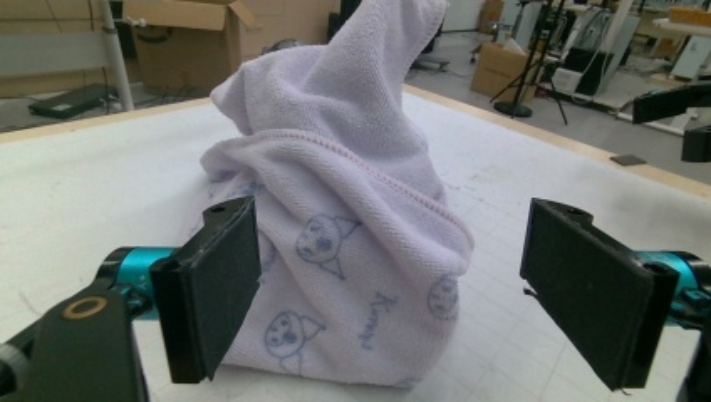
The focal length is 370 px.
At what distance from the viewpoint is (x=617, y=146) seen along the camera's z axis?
217.9cm

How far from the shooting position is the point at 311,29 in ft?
9.413

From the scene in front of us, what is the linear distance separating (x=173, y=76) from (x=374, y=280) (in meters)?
2.363

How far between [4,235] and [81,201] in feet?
0.143

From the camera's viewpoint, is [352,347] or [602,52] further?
[602,52]

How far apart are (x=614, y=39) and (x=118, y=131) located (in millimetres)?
3510

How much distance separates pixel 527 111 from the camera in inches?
98.25

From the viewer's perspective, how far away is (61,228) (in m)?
0.223

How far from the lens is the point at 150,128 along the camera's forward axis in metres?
0.351

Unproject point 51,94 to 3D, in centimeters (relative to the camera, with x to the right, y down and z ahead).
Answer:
(-162.5, -56.8, 192.4)

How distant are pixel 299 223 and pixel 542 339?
0.468 feet

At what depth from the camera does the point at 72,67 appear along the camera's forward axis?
1580mm

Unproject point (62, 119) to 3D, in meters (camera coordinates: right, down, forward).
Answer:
(-1.453, -0.403, 1.788)

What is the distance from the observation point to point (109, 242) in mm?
217

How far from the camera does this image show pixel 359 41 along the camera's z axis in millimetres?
167

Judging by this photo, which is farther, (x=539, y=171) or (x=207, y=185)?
(x=539, y=171)
